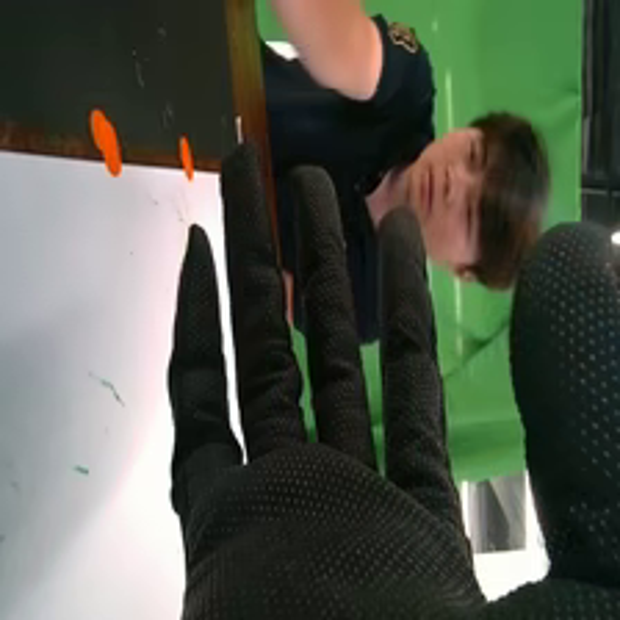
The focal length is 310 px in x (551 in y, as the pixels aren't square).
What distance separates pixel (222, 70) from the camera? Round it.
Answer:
14 inches
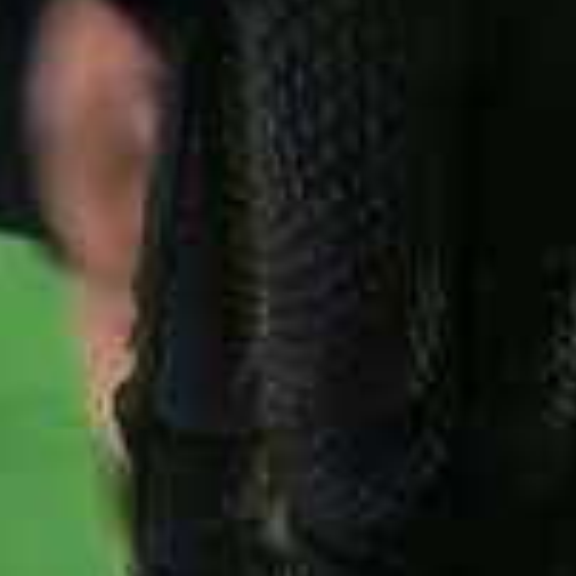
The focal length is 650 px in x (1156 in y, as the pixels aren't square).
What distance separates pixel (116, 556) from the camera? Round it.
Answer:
57 inches
